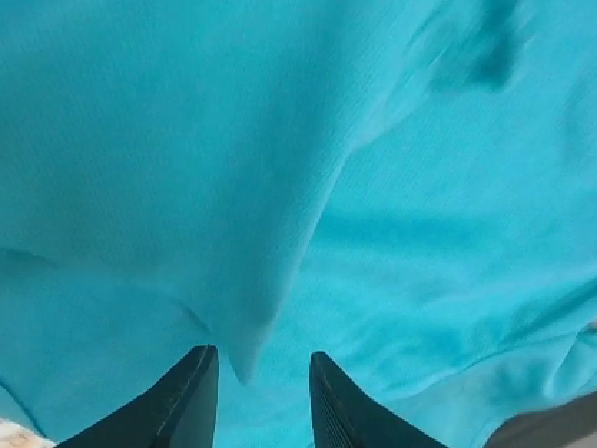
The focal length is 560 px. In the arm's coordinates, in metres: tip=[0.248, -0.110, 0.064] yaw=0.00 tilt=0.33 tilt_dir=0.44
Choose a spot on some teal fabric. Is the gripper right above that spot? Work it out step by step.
Teal fabric: at (404, 158)
Where the gripper would land: (218, 256)
Error right in the image: about 0.063 m
Error up in the image: about 0.025 m
Image right, in the arm's axes = (cos(yaw), sin(yaw)) = (cos(0.00), sin(0.00)) = (1.000, 0.000)
Image up, in the arm's axes = (-sin(yaw), cos(yaw)) = (0.000, 1.000)
Move = error right * image right + error up * image up = 0.063 * (1.000, 0.000) + 0.025 * (0.000, 1.000) = (0.063, 0.025) m
Goal = tip + move = (0.248, -0.110) + (0.063, 0.025) = (0.311, -0.085) m
Length of the move = sqrt(0.063^2 + 0.025^2) = 0.068 m
Lined up (within 0.02 m)? 0.068 >= 0.02, so no
